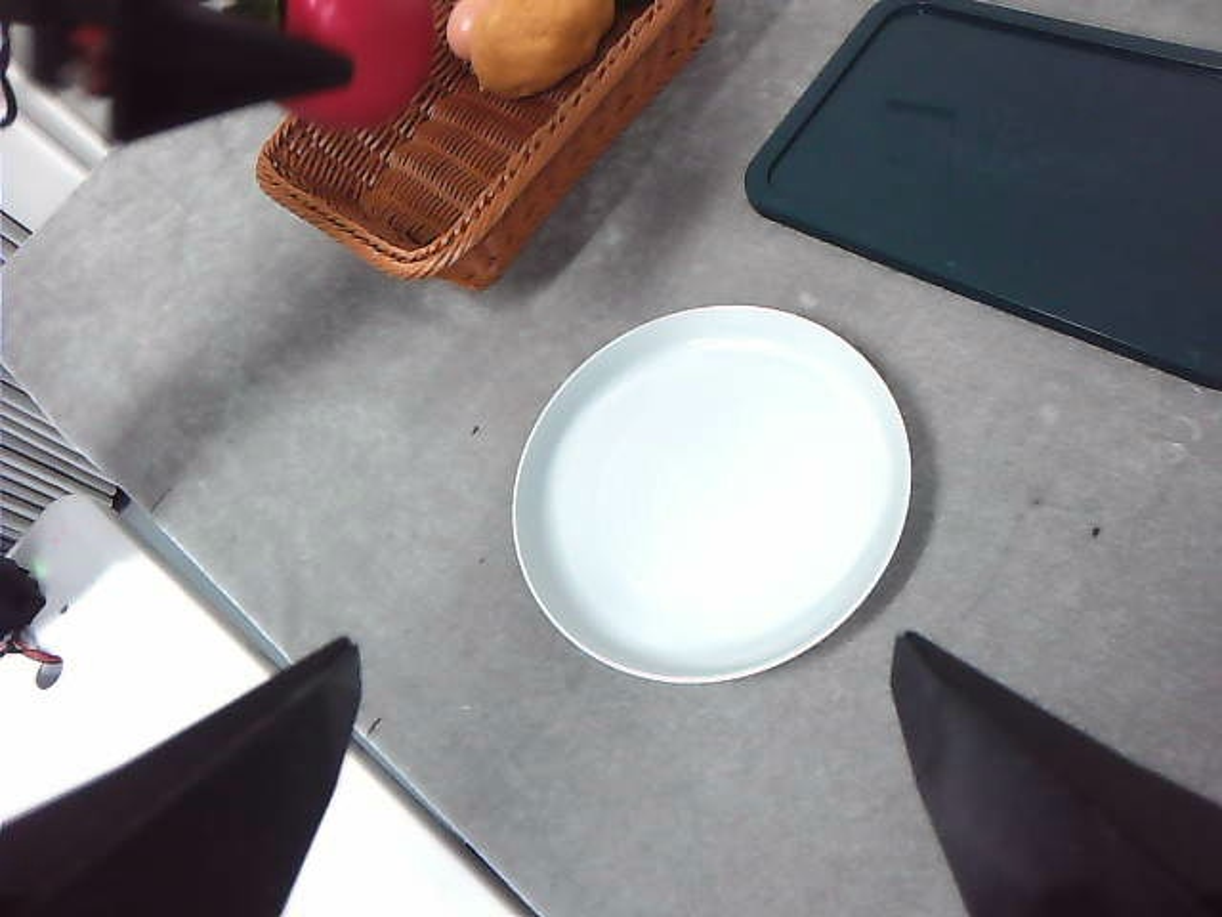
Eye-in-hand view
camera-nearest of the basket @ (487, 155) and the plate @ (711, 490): plate
